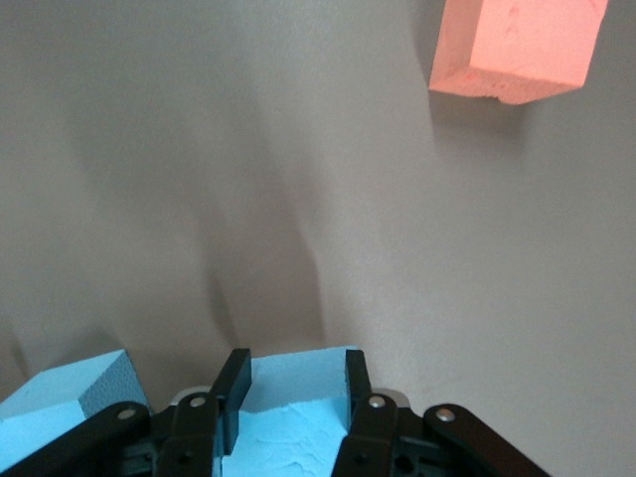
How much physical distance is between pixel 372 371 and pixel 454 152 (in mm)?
160

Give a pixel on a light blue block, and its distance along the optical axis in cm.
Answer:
[298,397], 13.9 cm

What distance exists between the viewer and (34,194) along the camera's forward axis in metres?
0.238

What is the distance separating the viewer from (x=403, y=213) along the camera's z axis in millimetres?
255

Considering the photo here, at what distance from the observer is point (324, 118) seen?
9.46 inches

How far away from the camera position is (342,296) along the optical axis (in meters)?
0.263

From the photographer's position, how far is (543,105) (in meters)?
0.247

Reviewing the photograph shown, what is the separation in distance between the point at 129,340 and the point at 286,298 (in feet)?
0.362

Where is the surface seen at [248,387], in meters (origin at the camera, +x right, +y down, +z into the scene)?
(-0.030, 0.059, 0.157)

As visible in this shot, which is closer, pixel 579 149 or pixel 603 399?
pixel 579 149

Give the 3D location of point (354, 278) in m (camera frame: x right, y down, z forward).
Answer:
(0.022, 0.024, 0.261)

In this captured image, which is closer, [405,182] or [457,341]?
[405,182]

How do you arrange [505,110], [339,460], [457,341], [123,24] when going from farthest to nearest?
[457,341], [505,110], [123,24], [339,460]

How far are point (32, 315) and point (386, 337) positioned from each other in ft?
0.780

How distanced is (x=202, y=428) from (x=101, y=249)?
0.189 metres

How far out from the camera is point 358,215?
0.830 feet

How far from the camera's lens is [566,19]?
182mm

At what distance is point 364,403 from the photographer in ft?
0.381
